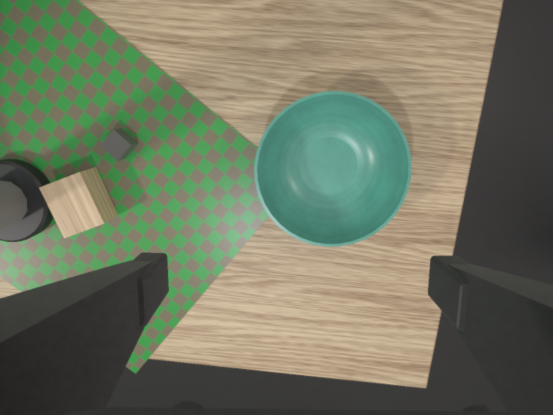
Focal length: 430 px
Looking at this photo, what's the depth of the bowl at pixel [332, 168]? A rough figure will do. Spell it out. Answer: Forty-six centimetres.
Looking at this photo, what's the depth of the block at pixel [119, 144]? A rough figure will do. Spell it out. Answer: Forty-four centimetres.
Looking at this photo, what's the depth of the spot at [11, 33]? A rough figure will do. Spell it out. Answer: Forty-four centimetres.
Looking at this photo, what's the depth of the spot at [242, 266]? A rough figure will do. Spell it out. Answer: Forty-nine centimetres.
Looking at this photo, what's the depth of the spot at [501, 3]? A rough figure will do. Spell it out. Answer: Forty-two centimetres.
